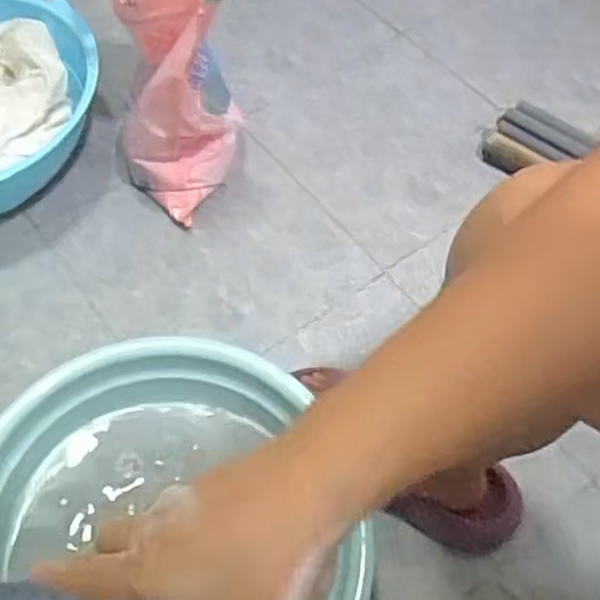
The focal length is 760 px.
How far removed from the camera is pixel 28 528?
0.67m

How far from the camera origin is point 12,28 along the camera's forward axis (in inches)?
37.67

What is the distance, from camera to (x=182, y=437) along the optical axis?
72.4 cm

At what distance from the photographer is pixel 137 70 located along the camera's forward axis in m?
1.03

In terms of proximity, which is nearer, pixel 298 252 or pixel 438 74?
pixel 298 252

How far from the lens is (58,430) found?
0.68 meters

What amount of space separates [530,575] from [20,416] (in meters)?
0.48

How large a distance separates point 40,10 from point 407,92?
513 mm

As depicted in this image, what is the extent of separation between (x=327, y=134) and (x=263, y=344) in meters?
0.34

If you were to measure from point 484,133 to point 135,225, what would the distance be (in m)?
0.47

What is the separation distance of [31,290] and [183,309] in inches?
7.13

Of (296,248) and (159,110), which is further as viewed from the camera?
(296,248)

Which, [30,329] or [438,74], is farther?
[438,74]

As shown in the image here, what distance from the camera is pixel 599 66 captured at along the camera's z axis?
1087mm

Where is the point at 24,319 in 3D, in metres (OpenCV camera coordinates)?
(-0.314, 0.022, 0.850)

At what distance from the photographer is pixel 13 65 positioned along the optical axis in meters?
0.93

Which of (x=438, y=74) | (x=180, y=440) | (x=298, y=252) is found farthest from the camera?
(x=438, y=74)

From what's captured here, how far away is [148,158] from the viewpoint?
0.88 metres

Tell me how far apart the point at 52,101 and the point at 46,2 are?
14.9 cm

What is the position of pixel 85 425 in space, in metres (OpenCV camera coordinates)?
(-0.197, 0.114, 0.694)

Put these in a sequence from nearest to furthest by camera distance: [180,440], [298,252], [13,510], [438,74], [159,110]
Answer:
[13,510]
[180,440]
[159,110]
[298,252]
[438,74]

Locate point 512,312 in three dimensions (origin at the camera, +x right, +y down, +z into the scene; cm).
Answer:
(7.6, 0.4, 28.4)

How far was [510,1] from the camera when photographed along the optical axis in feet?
3.87
